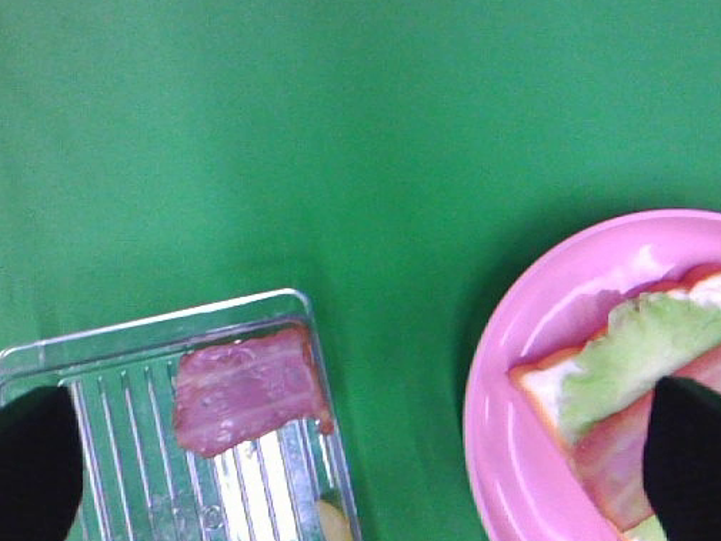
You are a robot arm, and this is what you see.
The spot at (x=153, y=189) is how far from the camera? About 0.345m.
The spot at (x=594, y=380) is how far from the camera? About 0.324m.
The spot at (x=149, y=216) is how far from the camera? About 0.345m.
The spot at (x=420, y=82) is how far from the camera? About 0.355m.
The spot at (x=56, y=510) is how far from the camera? About 0.112m.
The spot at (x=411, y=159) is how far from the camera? About 0.353m.
